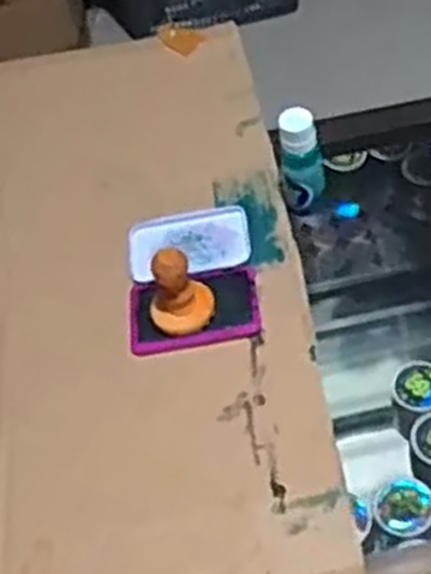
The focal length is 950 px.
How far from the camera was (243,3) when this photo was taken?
2.588 metres

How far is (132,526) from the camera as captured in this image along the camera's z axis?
0.654m

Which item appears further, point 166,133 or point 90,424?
point 166,133

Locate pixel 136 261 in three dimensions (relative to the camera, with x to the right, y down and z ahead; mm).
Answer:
(-65, -23, 803)

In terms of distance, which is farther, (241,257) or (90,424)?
(241,257)

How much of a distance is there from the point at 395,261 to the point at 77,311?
0.817 metres

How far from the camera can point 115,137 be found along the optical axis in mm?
870

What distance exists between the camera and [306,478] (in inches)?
26.11

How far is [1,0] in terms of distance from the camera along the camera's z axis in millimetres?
2267

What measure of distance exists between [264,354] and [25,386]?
7.23 inches

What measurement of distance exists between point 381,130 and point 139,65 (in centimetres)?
25.2

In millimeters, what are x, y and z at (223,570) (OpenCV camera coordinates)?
(7, 176, 627)

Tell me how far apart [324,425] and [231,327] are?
0.363 ft

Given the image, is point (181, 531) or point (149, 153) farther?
point (149, 153)

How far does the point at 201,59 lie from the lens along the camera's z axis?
95.0 centimetres

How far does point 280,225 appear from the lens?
0.816 m

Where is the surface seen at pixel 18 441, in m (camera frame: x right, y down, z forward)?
(-0.140, 0.108, 0.718)

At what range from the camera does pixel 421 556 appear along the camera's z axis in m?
0.633

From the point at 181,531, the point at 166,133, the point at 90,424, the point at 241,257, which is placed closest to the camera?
the point at 181,531

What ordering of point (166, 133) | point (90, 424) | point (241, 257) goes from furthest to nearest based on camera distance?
1. point (166, 133)
2. point (241, 257)
3. point (90, 424)

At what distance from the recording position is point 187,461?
0.680 metres

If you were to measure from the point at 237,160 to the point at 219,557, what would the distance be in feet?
1.279

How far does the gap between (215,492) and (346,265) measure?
864mm
